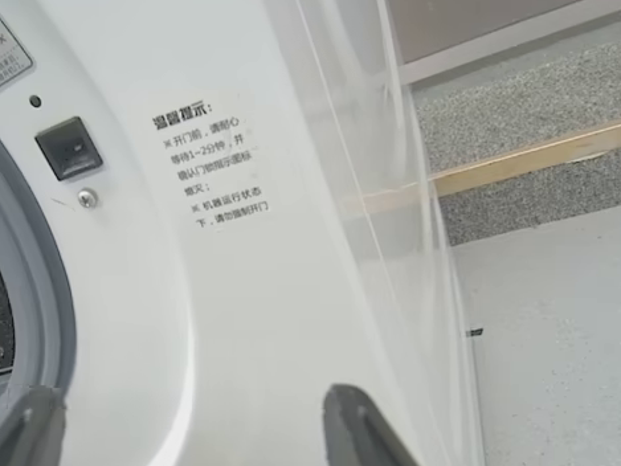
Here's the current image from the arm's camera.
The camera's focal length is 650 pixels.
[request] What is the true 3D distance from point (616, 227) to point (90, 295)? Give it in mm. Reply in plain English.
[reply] Taking depth into account, point (616, 227) and point (90, 295) are 804 millimeters apart.
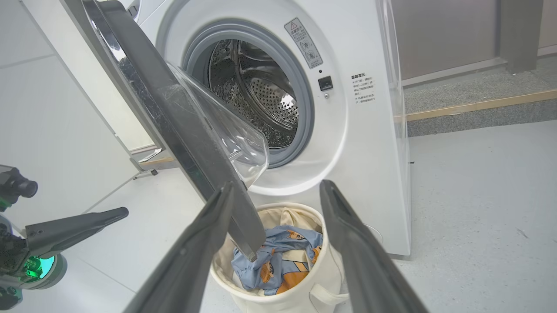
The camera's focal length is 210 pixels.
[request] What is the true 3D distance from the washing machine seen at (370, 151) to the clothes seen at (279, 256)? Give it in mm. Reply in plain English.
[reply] Taking depth into account, the washing machine seen at (370, 151) and the clothes seen at (279, 256) are 304 millimeters apart.
